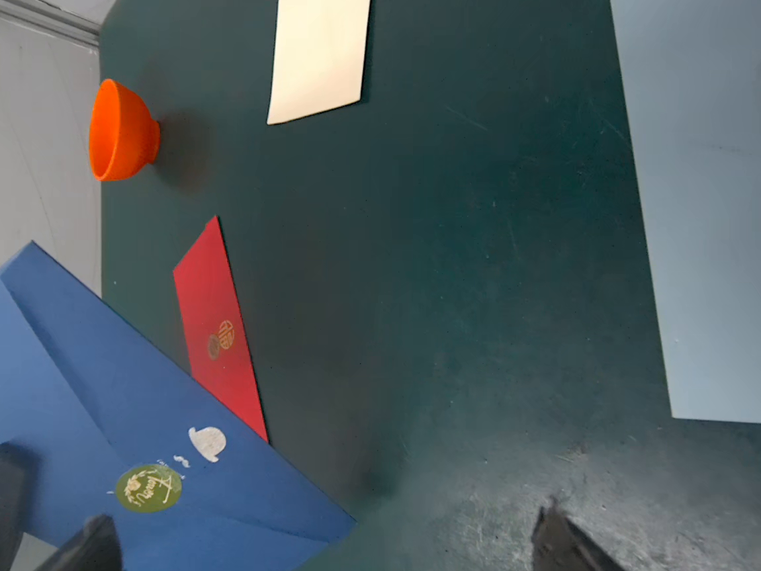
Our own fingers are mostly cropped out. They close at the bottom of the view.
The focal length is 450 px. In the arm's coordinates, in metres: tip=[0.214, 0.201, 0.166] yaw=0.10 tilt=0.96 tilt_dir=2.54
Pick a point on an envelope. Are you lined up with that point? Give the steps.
Envelope: pixel (31, 368)
Where the gripper would land if lowered straight down: (580, 437)
Error right in the image ~ -0.139 m
Error up in the image ~ 0.028 m
Image right, in the arm's axes = (cos(yaw), sin(yaw)) = (cos(0.10), sin(0.10)) = (0.995, 0.100)
Image up, in the arm's axes = (-sin(yaw), cos(yaw)) = (-0.100, 0.995)
Move = error right * image right + error up * image up = -0.139 * (0.995, 0.100) + 0.028 * (-0.100, 0.995) = (-0.141, 0.014) m
Target = tip + move = (0.214, 0.201) + (-0.141, 0.014) = (0.073, 0.215) m
Distance to move = sqrt((-0.141)**2 + 0.014**2) = 0.142 m
Lined up (within 0.02 m)? 0.142 >= 0.02, so no
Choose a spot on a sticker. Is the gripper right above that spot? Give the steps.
Sticker: pixel (150, 486)
Where the gripper would land if lowered straight down: (580, 437)
Error right in the image ~ -0.144 m
Error up in the image ~ -0.027 m
Image right, in the arm's axes = (cos(yaw), sin(yaw)) = (cos(0.10), sin(0.10)) = (0.995, 0.100)
Image up, in the arm's axes = (-sin(yaw), cos(yaw)) = (-0.100, 0.995)
Move = error right * image right + error up * image up = -0.144 * (0.995, 0.100) + (-0.027) * (-0.100, 0.995) = (-0.141, -0.041) m
Target = tip + move = (0.214, 0.201) + (-0.141, -0.041) = (0.073, 0.160) m
Distance to move = sqrt((-0.141)**2 + (-0.041)**2) = 0.147 m
Lined up (within 0.02 m)? 0.147 >= 0.02, so no
